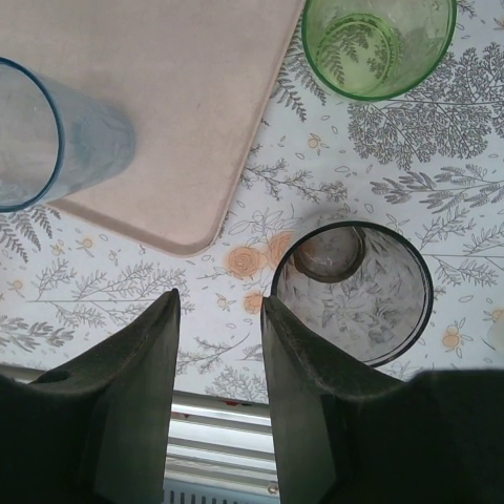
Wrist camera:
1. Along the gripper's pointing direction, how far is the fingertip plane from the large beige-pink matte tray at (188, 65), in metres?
0.247 m from the fingertips.
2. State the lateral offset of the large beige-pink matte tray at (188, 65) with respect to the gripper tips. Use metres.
It comes to 0.029 m left.
